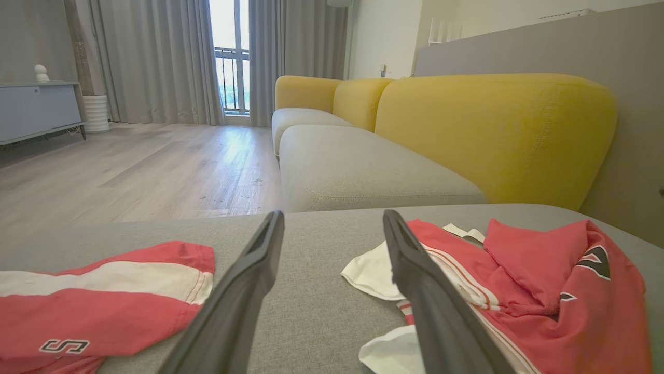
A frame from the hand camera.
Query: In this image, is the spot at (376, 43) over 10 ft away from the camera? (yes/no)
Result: no
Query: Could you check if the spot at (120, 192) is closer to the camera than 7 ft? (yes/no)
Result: yes
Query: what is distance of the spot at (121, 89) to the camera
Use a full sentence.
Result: The estimated depth of the spot at (121, 89) from the camera is 9.7 ft.
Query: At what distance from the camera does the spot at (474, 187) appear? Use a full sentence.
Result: Seen from the camera, the spot at (474, 187) lies at a depth of 2.5 ft.
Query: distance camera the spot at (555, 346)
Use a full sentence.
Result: The spot at (555, 346) has a depth from the camera of 0.6 ft.
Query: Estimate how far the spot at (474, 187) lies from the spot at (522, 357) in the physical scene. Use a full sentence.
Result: A string stretched from the spot at (522, 357) to the spot at (474, 187) would measure 2.2 ft.
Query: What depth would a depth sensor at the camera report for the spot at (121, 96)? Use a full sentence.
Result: The range from the camera to the spot at (121, 96) is 9.8 ft.
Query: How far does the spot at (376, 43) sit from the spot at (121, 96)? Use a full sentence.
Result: The spot at (121, 96) and the spot at (376, 43) sit about 10.1 ft from each other.
